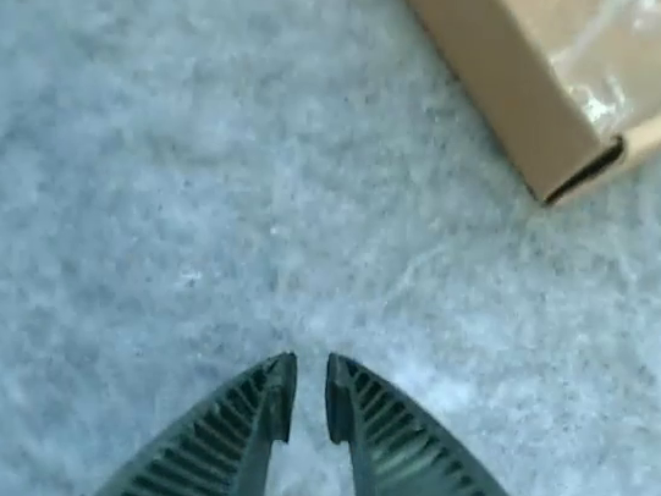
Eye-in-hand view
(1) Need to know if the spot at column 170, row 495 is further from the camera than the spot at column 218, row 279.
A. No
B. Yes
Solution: A
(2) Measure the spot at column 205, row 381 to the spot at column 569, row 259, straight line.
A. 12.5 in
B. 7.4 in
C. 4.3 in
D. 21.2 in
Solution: C
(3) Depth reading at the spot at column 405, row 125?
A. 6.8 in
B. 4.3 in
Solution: A
